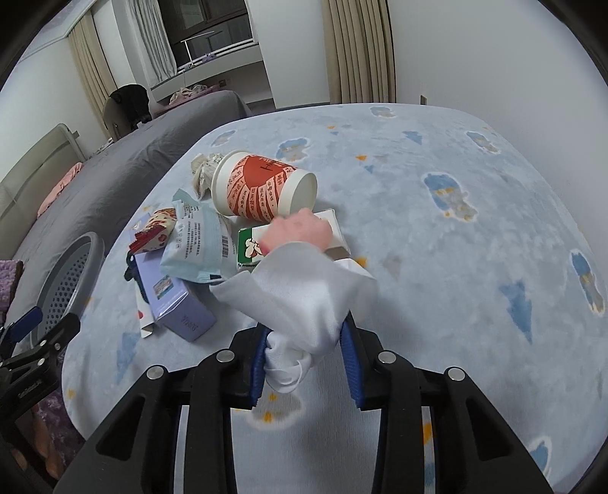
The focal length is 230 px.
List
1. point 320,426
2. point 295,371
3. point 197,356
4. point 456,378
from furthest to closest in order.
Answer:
point 197,356 → point 320,426 → point 295,371 → point 456,378

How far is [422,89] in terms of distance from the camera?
35.11 inches

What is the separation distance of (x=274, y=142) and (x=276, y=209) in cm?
23.7

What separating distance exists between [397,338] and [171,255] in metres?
0.166

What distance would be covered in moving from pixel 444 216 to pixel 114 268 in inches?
15.87

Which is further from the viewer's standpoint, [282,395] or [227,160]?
[227,160]

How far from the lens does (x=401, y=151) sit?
0.931 ft

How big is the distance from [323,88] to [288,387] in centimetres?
213.3

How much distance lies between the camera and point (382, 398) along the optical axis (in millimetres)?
61

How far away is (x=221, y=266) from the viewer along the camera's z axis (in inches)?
6.75

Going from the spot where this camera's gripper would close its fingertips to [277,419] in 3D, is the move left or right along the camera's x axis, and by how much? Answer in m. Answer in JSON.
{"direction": "left", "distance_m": 0.018}

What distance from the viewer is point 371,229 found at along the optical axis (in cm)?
20.3

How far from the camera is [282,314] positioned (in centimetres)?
10.2

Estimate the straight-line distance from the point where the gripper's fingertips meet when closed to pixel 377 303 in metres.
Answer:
0.059

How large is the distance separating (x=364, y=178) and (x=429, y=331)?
0.185 meters

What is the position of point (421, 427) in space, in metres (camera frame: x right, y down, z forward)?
(0.030, 0.043, 0.043)

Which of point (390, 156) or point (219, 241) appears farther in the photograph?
point (390, 156)

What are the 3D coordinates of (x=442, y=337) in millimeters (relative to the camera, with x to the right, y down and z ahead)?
(93, 53, 133)

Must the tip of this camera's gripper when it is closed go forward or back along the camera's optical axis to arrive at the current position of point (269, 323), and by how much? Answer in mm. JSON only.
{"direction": "back", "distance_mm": 28}

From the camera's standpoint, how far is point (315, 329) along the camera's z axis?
0.330 feet

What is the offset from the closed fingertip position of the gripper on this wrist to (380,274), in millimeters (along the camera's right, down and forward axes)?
(57, -25, 44)

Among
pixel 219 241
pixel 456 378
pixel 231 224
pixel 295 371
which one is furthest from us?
pixel 231 224

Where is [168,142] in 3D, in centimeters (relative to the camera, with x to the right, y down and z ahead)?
(-48.3, -41.3, 64.4)

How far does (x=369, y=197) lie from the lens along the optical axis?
23.1 centimetres

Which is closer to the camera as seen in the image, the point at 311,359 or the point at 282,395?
the point at 311,359

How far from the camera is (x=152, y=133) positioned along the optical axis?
2.258 ft

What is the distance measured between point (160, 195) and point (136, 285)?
8.12 inches
